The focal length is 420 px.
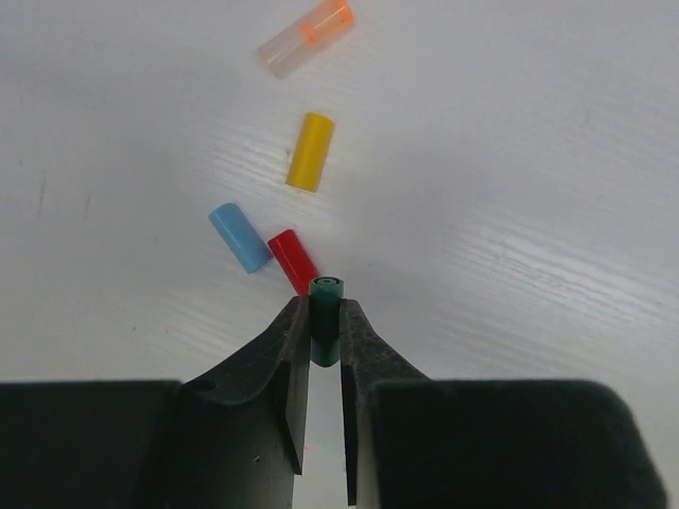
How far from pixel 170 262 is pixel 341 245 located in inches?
3.02

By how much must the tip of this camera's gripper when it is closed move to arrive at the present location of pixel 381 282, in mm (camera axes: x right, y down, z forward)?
(23, -7, 32)

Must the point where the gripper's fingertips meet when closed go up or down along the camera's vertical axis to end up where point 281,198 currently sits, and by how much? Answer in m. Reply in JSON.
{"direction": "up", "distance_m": 0.043}

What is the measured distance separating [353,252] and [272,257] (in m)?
0.036

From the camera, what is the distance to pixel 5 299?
0.191 meters

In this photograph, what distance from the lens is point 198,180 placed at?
7.03 inches

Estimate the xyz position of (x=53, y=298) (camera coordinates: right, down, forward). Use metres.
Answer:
(-0.133, 0.018, 0.190)

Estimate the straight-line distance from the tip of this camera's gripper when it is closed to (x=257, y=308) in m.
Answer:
0.049

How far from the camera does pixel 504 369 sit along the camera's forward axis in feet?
0.603

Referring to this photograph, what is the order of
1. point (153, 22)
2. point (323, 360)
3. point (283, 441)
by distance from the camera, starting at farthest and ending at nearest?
point (153, 22), point (323, 360), point (283, 441)

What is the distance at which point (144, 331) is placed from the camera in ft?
0.622

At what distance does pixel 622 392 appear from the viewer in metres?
0.183

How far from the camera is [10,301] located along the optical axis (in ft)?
0.626

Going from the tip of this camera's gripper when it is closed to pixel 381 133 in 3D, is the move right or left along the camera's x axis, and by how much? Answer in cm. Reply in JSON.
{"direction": "right", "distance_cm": 2.2}

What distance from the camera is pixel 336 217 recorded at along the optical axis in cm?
17.8

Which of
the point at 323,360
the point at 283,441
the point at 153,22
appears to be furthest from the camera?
the point at 153,22

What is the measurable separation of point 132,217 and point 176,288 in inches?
1.45

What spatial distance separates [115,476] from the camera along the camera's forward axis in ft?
0.097

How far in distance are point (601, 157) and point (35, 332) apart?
0.262 meters

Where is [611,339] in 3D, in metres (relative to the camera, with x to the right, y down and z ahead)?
(0.117, 0.035, 0.179)

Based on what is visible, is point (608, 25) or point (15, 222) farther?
point (15, 222)

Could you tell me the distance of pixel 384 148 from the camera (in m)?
0.173

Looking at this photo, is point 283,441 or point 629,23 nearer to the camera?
point 283,441

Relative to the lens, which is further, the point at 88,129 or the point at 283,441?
the point at 88,129

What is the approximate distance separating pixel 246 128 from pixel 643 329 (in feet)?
0.627

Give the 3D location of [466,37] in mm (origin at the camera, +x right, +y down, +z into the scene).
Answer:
(50, -89, 165)

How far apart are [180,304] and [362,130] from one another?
11.1 cm
